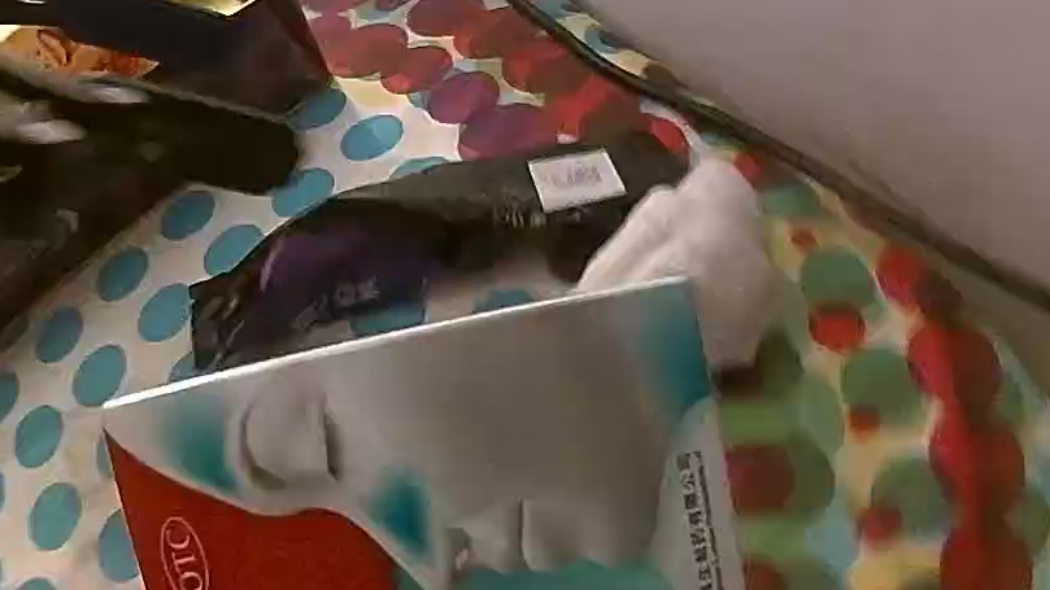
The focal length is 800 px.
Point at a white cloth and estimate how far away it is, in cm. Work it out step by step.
Pixel: (698, 231)
Endpoints: (631, 211), (776, 297)
Span in the image = √((776 − 631)² + (297 − 211)²) = 169 px
Actual span ≈ 4.4 cm
Distance = focal length × actual span / span in the image = 800 × 4.4 / 169 = 20.8 cm
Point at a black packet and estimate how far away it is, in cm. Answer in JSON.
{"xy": [366, 248], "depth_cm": 23.3}
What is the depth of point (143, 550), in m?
0.082
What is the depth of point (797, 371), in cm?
21.0
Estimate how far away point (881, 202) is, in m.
0.208
